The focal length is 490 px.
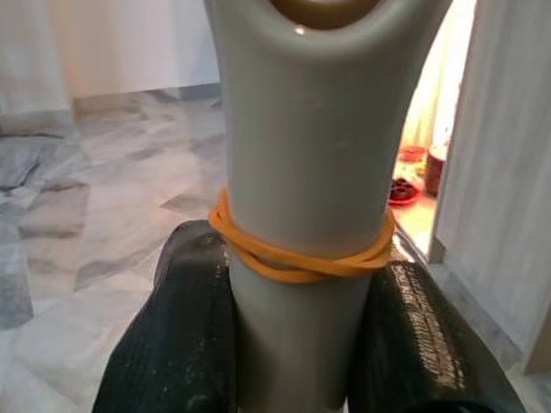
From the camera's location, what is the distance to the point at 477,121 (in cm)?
109.0

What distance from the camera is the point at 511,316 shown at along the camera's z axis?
1058 mm

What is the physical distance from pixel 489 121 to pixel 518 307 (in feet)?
1.273

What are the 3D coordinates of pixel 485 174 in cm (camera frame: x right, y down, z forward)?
(45.0, -6.9, 108.4)

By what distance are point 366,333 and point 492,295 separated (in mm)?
1155

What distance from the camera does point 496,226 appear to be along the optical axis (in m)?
1.069

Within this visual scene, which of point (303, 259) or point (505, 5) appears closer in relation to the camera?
point (303, 259)

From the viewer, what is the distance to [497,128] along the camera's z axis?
40.51 inches

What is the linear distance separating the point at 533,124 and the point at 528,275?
29.3 centimetres

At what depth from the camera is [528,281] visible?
0.992 meters

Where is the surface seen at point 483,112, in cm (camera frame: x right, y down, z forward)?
(43.8, -19.8, 106.3)

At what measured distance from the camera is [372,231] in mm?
64

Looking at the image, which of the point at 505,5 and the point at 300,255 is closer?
the point at 300,255

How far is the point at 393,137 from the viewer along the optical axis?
6.2 cm

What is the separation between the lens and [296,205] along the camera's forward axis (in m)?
0.059

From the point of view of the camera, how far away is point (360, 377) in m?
0.075

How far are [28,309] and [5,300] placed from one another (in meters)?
0.086

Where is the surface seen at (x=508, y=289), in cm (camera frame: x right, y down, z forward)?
(48.9, 17.4, 106.0)

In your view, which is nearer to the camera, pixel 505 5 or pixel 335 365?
pixel 335 365
